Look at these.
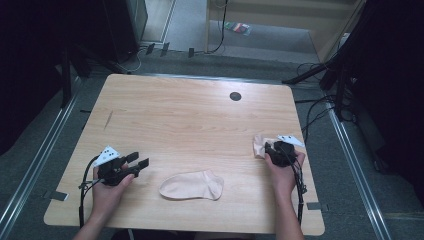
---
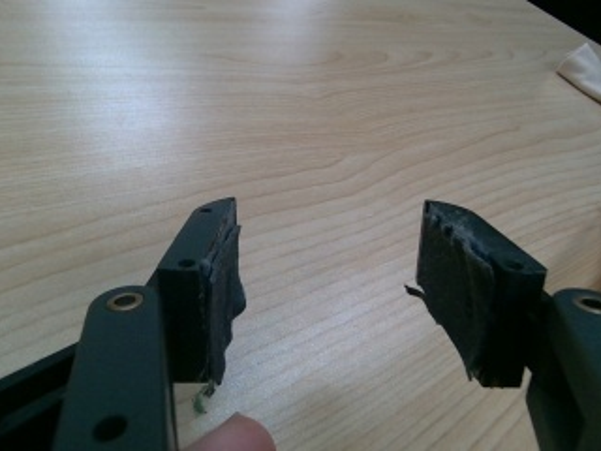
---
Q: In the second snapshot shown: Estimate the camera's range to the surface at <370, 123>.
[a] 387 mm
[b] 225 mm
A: b
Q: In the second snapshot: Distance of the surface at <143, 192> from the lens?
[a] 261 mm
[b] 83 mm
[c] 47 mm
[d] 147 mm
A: d
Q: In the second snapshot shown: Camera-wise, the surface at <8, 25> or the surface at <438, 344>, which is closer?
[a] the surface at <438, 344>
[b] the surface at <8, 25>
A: a
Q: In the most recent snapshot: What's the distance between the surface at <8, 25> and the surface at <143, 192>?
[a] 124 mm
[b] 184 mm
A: a
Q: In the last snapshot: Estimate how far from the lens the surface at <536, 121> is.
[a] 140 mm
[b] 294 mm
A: b
